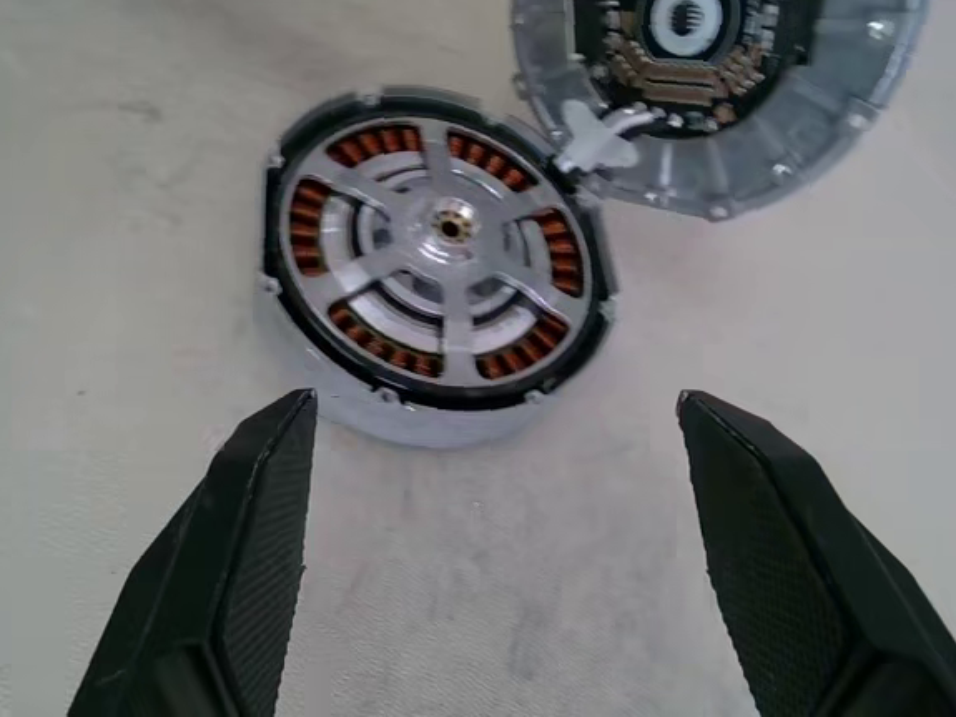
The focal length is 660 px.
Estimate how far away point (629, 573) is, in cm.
15.9
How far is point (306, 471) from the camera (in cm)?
9.7
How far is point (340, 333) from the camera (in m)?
0.137
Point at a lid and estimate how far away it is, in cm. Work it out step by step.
Pixel: (763, 34)
Endpoints: (521, 69), (905, 69)
Apparent size = 905 - 521 = 384 px
Real size ≈ 8.6 cm
Distance from the camera = focal length × real size / apparent size = 660 × 8.6 / 384 = 14.8 cm
